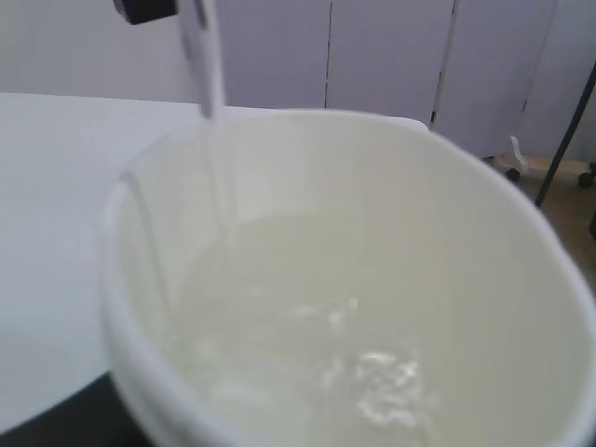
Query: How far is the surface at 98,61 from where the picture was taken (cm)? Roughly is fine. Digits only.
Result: 88
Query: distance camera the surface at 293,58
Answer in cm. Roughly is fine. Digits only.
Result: 167
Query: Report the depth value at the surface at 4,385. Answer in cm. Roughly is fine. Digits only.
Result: 25
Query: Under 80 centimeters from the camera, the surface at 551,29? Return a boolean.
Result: False
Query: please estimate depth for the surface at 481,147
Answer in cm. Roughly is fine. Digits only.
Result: 202
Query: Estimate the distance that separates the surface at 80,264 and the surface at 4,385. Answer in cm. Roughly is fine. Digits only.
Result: 10
